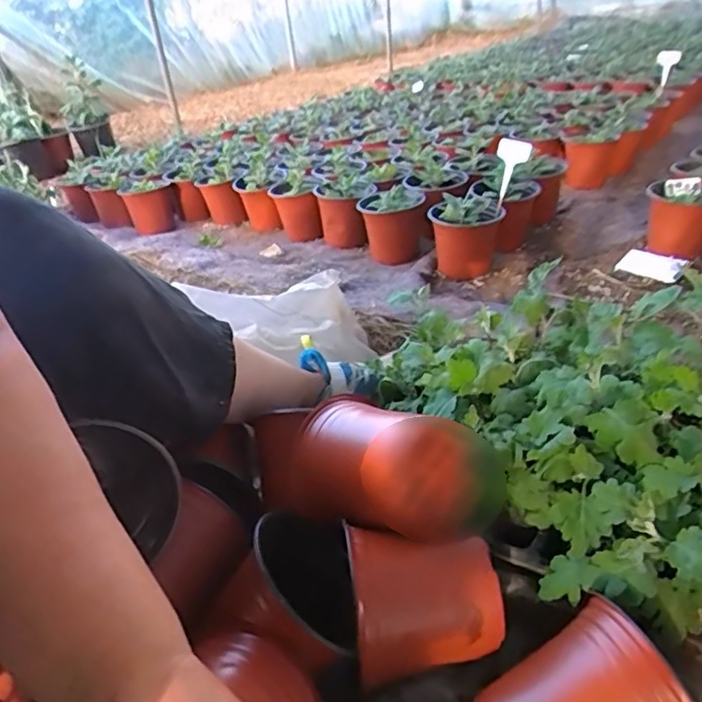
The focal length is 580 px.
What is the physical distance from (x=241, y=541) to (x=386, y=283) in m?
0.601

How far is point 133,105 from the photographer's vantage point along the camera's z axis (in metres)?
2.577

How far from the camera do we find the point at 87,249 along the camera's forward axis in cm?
43.1

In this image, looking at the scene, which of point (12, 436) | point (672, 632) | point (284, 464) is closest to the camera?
point (12, 436)

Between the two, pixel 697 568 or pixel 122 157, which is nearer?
pixel 697 568

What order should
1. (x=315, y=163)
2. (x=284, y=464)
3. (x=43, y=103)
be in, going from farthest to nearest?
1. (x=43, y=103)
2. (x=315, y=163)
3. (x=284, y=464)

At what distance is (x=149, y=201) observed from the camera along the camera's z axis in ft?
4.707

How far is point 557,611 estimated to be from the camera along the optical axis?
1.621 ft

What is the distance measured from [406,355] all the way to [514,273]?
0.449m

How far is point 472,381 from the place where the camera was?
0.588 m

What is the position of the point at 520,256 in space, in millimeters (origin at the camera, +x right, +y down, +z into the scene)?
(316, -176, 1083)

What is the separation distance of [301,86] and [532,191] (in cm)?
193.2

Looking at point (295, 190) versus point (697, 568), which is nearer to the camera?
point (697, 568)

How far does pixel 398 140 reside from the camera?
1.426 m

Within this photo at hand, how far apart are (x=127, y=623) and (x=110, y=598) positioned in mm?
13

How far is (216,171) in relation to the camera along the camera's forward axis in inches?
58.73

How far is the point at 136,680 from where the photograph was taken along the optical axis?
0.789 ft

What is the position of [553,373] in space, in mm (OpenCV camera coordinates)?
(174, 19, 499)

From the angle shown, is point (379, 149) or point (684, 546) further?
point (379, 149)

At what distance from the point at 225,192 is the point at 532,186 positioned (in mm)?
719

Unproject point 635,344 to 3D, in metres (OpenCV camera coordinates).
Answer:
(0.285, -0.007, 0.582)

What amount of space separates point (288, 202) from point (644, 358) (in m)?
0.860

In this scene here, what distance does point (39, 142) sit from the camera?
1804mm
